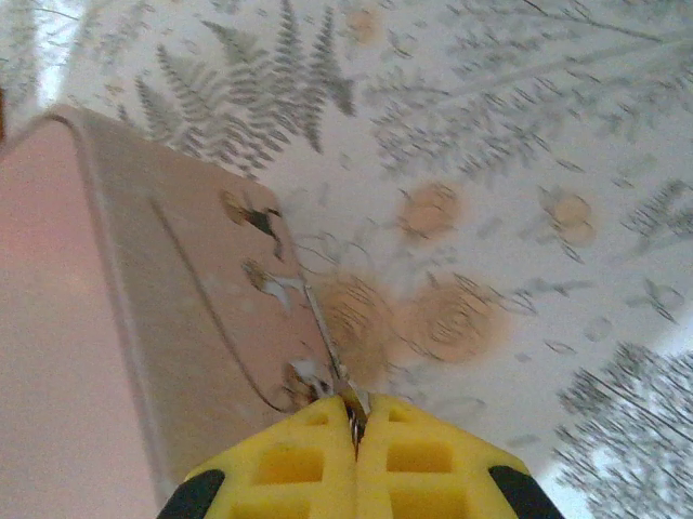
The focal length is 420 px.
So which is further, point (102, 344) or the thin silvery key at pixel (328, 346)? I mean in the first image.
the thin silvery key at pixel (328, 346)
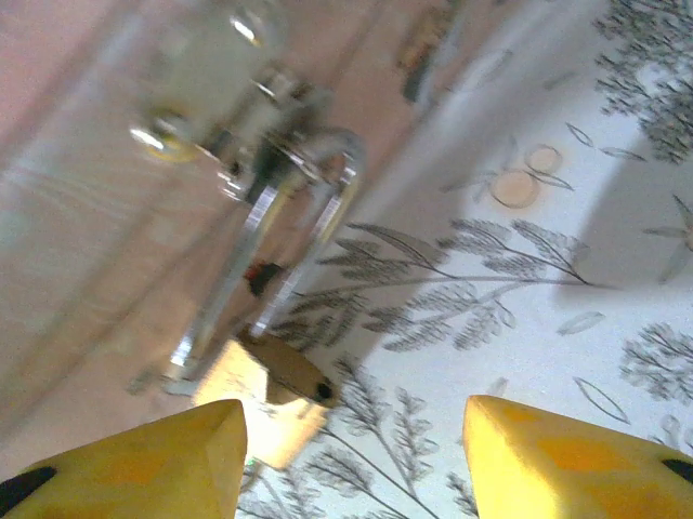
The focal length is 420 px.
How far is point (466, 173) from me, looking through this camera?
4.6 inches
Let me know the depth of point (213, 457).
2.9 inches
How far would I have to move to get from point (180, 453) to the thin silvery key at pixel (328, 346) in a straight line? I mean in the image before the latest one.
3.1 inches
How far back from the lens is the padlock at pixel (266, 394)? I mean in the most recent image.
4.1 inches
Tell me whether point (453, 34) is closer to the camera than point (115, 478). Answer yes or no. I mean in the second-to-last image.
no
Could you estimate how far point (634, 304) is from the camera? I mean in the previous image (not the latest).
4.9 inches
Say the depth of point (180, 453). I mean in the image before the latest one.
3.3 inches
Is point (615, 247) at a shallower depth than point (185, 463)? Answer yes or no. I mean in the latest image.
no
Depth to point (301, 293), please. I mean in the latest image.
4.8 inches
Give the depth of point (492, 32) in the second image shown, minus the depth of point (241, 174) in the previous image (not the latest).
-2.5 inches
